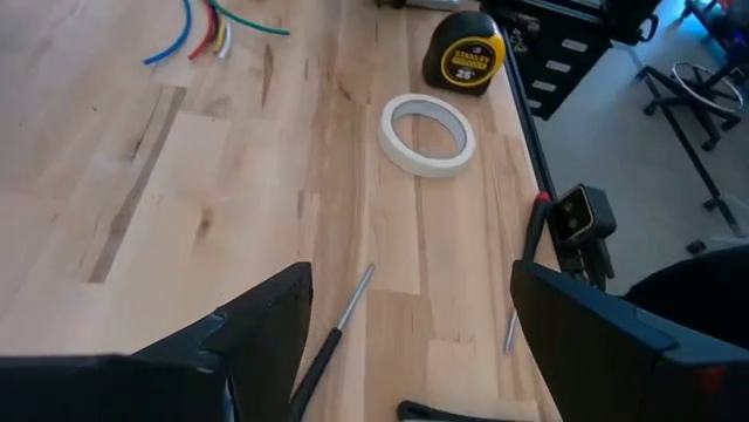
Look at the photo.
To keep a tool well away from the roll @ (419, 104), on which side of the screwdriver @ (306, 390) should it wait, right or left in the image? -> Left.
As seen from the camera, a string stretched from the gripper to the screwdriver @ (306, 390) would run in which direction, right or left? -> Left.
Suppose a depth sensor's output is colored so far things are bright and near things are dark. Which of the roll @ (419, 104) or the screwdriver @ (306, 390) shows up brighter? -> The roll.
